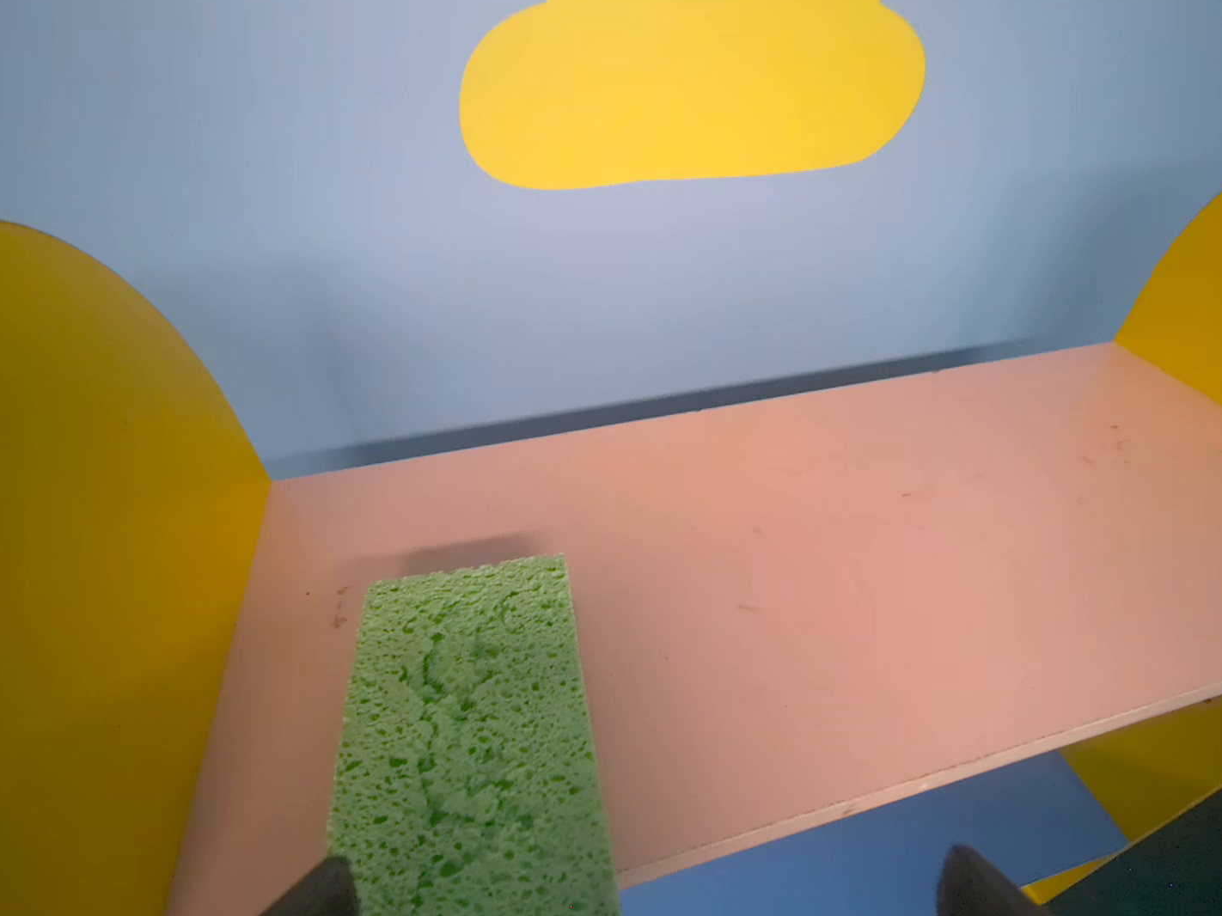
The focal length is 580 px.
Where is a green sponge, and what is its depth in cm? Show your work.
Pixel: (470, 832)
Edge pixels: (334, 797), (594, 756)
Size in the image = sqrt((594 - 334)^2 + (797 - 756)^2) = 263 px
Real size ≈ 6.9 cm
Distance from the camera = focal length * real size / size in the image = 580 * 6.9 / 263 = 15.2 cm
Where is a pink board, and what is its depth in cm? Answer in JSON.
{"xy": [900, 582], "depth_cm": 23.0}
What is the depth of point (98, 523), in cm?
15.6
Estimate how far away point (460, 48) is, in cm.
26.2
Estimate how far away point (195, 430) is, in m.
0.213
